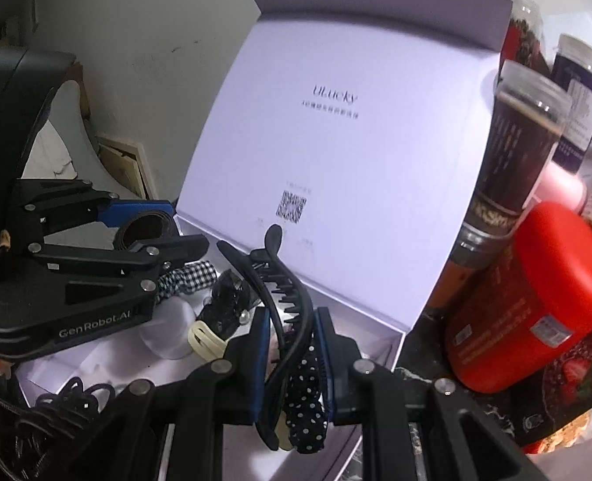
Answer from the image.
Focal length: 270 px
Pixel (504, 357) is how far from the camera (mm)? Looks like 136 mm.
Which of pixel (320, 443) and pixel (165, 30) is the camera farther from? The more distant is pixel (165, 30).
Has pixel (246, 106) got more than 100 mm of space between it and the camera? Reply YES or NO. YES
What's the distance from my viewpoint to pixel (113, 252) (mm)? I'd say 103 mm.
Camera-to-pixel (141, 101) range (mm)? Somewhere near 553 mm.
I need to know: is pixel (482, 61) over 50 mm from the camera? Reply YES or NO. YES
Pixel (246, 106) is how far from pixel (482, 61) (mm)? Best guess: 194 mm.
